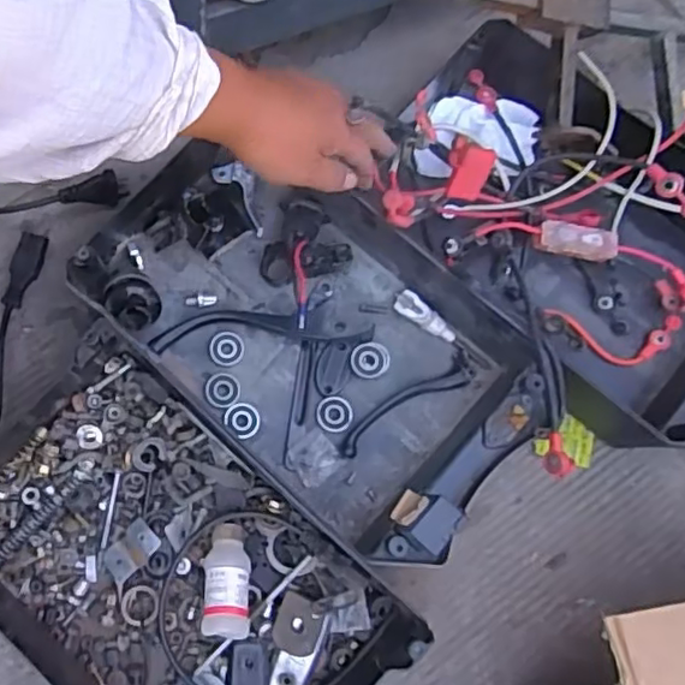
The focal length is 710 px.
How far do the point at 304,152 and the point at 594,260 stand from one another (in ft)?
1.027

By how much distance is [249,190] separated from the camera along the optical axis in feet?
2.078

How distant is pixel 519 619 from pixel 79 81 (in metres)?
0.525

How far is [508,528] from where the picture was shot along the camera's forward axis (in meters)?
0.620

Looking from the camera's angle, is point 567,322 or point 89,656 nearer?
point 89,656

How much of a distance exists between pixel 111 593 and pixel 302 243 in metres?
0.327

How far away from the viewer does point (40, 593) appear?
0.528m

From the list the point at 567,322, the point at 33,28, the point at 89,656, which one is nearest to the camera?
the point at 33,28

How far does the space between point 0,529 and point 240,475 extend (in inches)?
7.79

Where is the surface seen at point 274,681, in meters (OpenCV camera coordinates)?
(-0.055, 0.261, 0.540)

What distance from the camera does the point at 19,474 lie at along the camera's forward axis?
531 millimetres

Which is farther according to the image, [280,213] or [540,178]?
[540,178]

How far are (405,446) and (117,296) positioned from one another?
0.275 metres

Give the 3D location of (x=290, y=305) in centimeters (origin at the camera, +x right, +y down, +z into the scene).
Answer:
(-4.9, -3.2, 62.2)

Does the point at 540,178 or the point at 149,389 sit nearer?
the point at 149,389

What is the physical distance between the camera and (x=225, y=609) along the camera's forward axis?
50.3cm

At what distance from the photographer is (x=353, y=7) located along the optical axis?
0.611m

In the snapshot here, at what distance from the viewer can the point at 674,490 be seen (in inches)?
25.72

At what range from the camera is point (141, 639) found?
1.757 feet

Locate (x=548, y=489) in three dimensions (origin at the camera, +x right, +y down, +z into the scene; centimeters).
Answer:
(16.8, 12.5, 63.5)

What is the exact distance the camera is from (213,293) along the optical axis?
61.8 cm

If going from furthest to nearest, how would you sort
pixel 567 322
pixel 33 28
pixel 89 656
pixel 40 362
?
pixel 567 322 > pixel 40 362 > pixel 89 656 > pixel 33 28

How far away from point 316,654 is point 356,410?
0.640 feet
